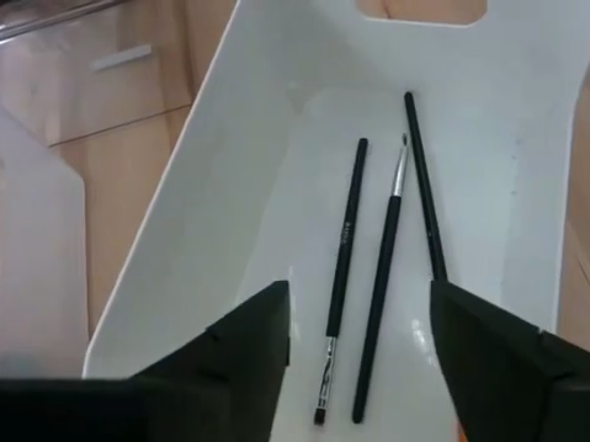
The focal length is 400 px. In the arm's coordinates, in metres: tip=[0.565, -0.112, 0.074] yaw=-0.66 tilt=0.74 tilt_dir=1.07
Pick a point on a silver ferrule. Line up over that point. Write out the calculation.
Silver ferrule: at (327, 383)
Spot straight below the gripper: (374, 332)
Gap right in the image: about -0.023 m
Gap up in the image: about -0.021 m
Image right, in the arm's axes = (cos(yaw), sin(yaw)) = (cos(-0.66), sin(-0.66)) = (0.790, -0.613)
Image up, in the arm's axes = (-sin(yaw), cos(yaw)) = (0.613, 0.790)
Move = gap right * image right + gap up * image up = -0.023 * (0.790, -0.613) + (-0.021) * (0.613, 0.790) = (-0.031, -0.002) m
Target = tip + move = (0.565, -0.112) + (-0.031, -0.002) = (0.534, -0.114) m
Distance to move = sqrt((-0.031)^2 + (-0.002)^2) = 0.031 m
Lined up before the move (within 0.02 m)? 0.031 >= 0.02, so no
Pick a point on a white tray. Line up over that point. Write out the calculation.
White tray: at (315, 69)
Spot straight below the gripper: (374, 332)
Gap right in the image: about -0.025 m
Gap up in the image: about 0.139 m
Image right, in the arm's axes = (cos(yaw), sin(yaw)) = (cos(-0.66), sin(-0.66)) = (0.790, -0.613)
Image up, in the arm's axes = (-sin(yaw), cos(yaw)) = (0.613, 0.790)
Move = gap right * image right + gap up * image up = -0.025 * (0.790, -0.613) + 0.139 * (0.613, 0.790) = (0.065, 0.125) m
Target = tip + move = (0.565, -0.112) + (0.065, 0.125) = (0.630, 0.013) m
Distance to move = sqrt(0.065^2 + 0.125^2) = 0.141 m
Lined up before the move (within 0.02 m)? 0.141 >= 0.02, so no
